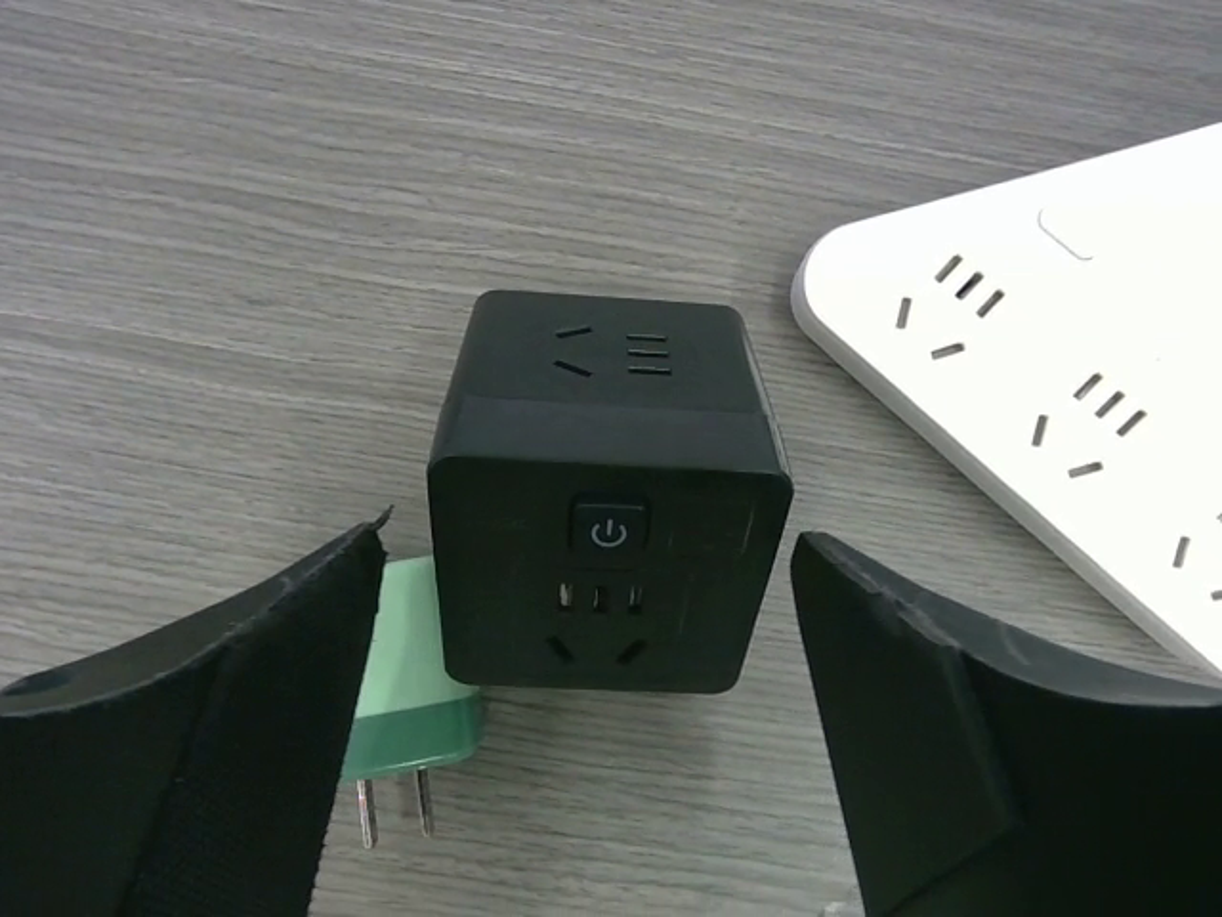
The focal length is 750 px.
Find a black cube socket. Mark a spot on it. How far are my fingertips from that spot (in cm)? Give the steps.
Where the fingertips would meet: pixel (595, 554), depth ≈ 14.9 cm
Black cube socket: pixel (608, 488), depth ≈ 12.2 cm
Forward = object depth - fingertip depth = 12.2 - 14.9 = -2.7 cm
Right of the fingertips ≈ 0.3 cm
Down from the fingertips ≈ -1.4 cm
Total distance = sqrt(forward^2 + right^2 + down^2) = sqrt((-2.7)^2 + 0.3^2 + (-1.4)^2) = 3.1 cm
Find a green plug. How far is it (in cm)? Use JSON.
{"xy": [424, 698], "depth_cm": 15.9}
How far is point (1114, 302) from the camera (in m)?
0.182
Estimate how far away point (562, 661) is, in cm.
14.2
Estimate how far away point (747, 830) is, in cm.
18.3
